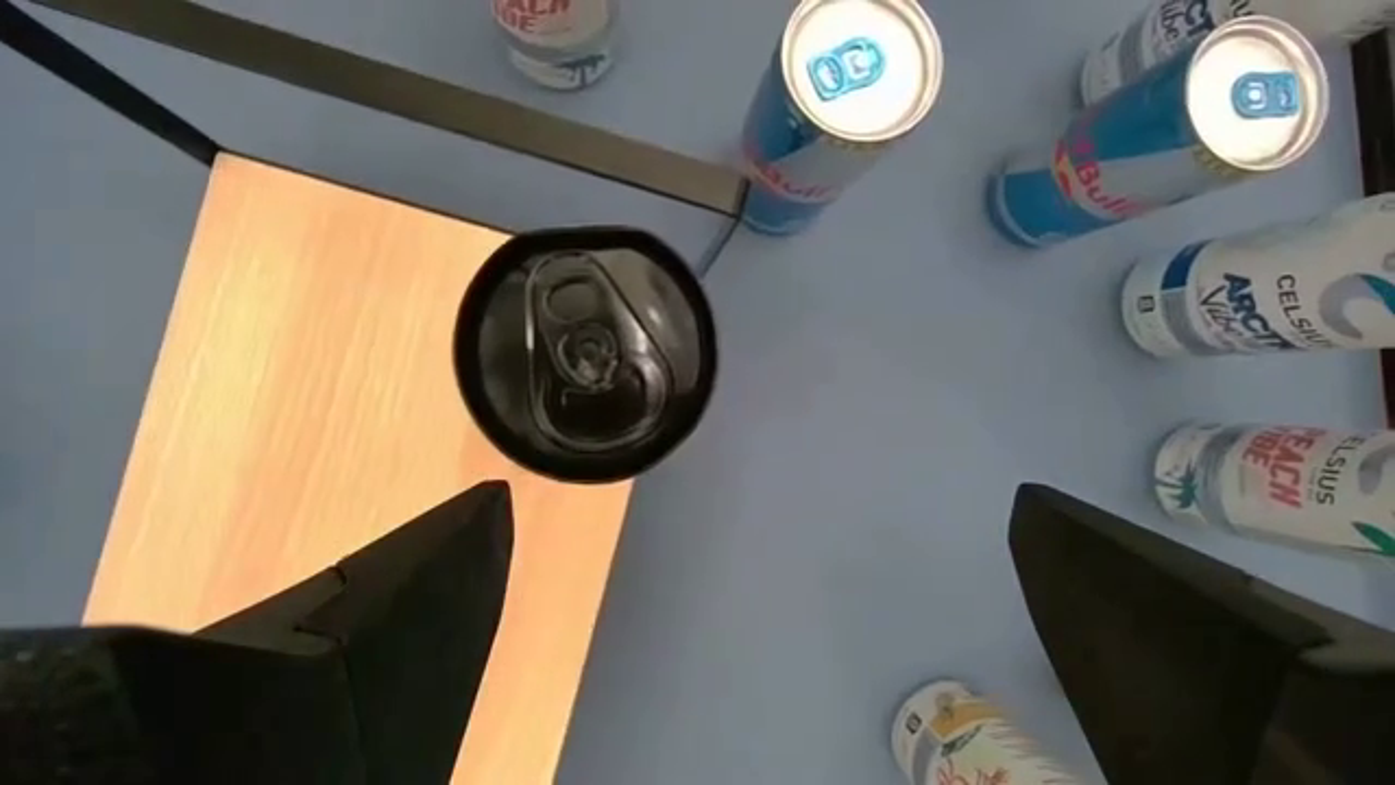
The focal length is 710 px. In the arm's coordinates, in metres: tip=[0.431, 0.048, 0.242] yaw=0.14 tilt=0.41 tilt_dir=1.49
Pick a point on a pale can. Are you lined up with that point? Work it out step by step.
Pale can: at (955, 742)
Spot straight below the gripper: (682, 453)
Error right in the picture ≈ 0.121 m
Error up in the picture ≈ -0.129 m
Picture right, in the arm's axes = (cos(yaw), sin(yaw)) = (cos(0.14), sin(0.14)) = (0.990, 0.140)
Picture up, in the arm's axes = (-sin(yaw), cos(yaw)) = (-0.140, 0.990)
Move = error right × picture right + error up × picture up = 0.121 × (0.990, 0.140) + (-0.129) × (-0.140, 0.990) = (0.138, -0.111) m
Target = tip + move = (0.431, 0.048) + (0.138, -0.111) = (0.569, -0.063) m
Length of the move = √(0.138² + (-0.111)²) = 0.177 m
Lined up (within 0.02 m)? 0.177 ≥ 0.02, so no
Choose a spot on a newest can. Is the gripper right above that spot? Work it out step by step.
Newest can: at (1280, 482)
Spot straight below the gripper: (682, 453)
Error right in the picture ≈ 0.254 m
Error up in the picture ≈ -0.011 m
Picture right, in the arm's axes = (cos(yaw), sin(yaw)) = (cos(0.14), sin(0.14)) = (0.990, 0.140)
Picture up, in the arm's axes = (-sin(yaw), cos(yaw)) = (-0.140, 0.990)
Move = error right × picture right + error up × picture up = 0.254 × (0.990, 0.140) + (-0.011) × (-0.140, 0.990) = (0.253, 0.025) m
Target = tip + move = (0.431, 0.048) + (0.253, 0.025) = (0.684, 0.073) m
Length of the move = √(0.253² + 0.025²) = 0.254 m
Lined up (within 0.02 m)? 0.254 ≥ 0.02, so no
